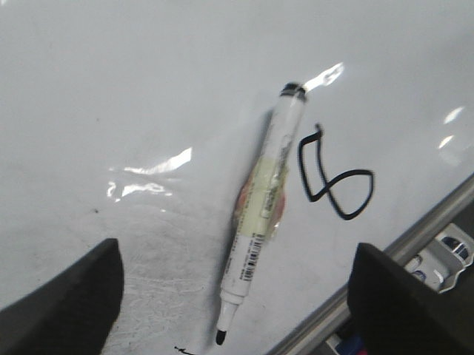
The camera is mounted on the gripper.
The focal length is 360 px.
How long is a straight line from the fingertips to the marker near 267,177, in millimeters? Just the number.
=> 80
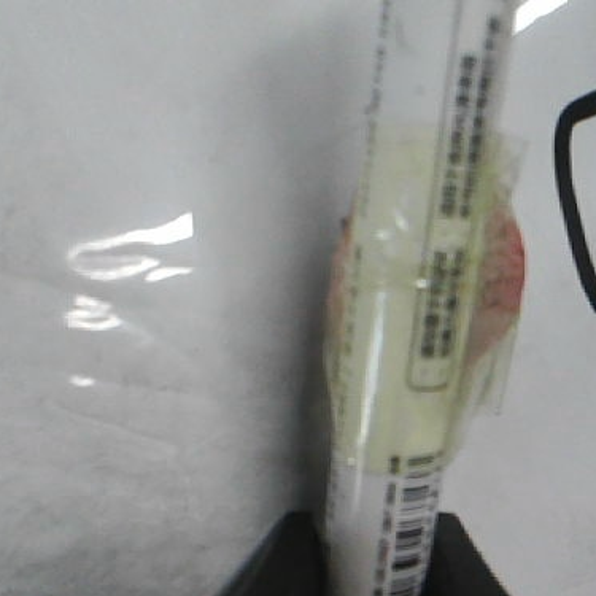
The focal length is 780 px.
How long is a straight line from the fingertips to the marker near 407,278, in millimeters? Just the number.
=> 50
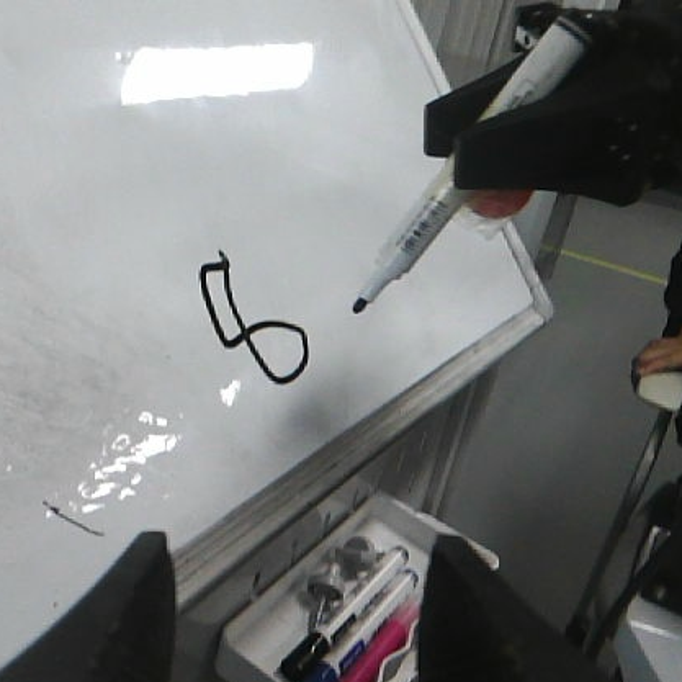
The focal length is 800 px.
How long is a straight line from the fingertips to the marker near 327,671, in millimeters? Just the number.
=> 381
